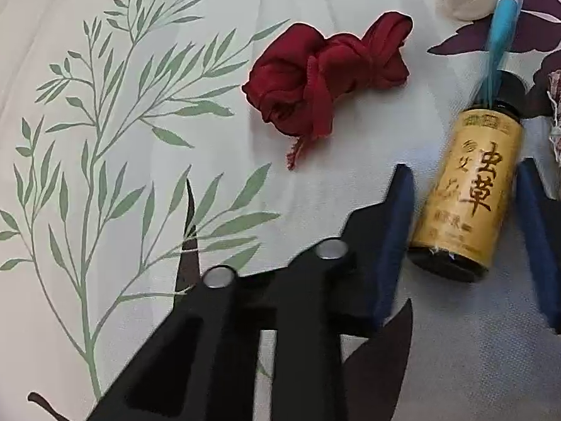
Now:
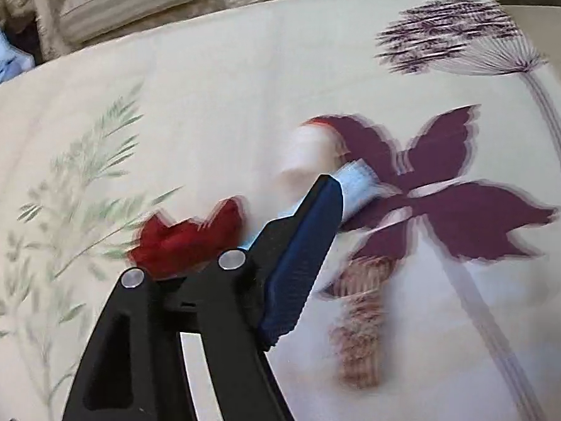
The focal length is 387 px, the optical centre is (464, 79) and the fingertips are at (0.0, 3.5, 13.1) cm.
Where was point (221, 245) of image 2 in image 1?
[388, 63]
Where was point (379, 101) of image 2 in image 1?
out of view
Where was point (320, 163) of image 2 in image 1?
out of view
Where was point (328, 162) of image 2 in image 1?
out of view
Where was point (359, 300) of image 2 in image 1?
out of view
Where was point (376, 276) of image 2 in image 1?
out of view
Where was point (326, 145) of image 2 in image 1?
out of view
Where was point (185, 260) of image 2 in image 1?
[338, 84]
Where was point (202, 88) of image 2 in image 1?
out of view
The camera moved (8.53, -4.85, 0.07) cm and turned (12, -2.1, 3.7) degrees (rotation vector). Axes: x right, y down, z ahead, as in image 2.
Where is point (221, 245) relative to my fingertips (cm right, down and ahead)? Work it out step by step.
In image 1: (388, 63)
Lens distortion: too large to triangulate
Depth by eye ≈ 13.5 cm
Right of the camera ≈ -10.7 cm
Down from the camera ≈ 7.3 cm
From the fingertips = (right, down, depth) − fingertips = (-10.7, 7.3, 13.5) − (0.0, 3.5, 13.1) = (-10.7, 3.8, 0.4) cm
Would closing now pinch that exact spot? no
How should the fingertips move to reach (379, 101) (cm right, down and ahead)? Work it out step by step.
In image 1: out of view, so can't triangulate
Depth by eye ≈ 23.0 cm
Right of the camera = (x − centre x) × depth / focal length = (379 − 464) × 23.0 / 387 = -5.1 cm
Down from the camera = (y − centre y) × depth / focal length = (101 − 79) × 23.0 / 387 = 1.3 cm
From the fingertips = (right, down, depth) − fingertips = (-5.1, 1.3, 23.0) − (0.0, 3.5, 13.1) = (-5.1, -2.2, 9.9) cm
Would closing now pinch that exact spot? no
